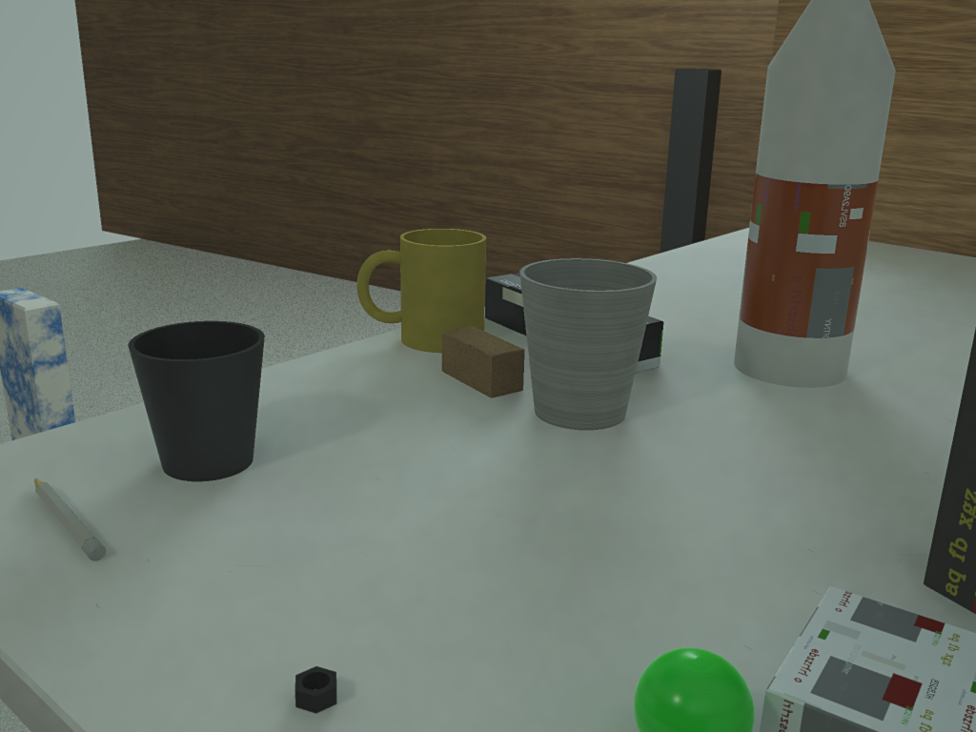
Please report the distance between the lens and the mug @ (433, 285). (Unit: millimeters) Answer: ~760 mm
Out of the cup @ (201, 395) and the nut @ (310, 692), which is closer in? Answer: the nut
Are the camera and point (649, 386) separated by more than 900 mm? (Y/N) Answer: N
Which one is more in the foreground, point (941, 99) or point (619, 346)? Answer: point (619, 346)
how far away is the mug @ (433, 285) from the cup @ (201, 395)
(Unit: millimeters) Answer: ~276 mm
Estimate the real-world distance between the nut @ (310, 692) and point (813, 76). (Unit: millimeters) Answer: ~525 mm
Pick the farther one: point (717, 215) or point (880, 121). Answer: point (717, 215)
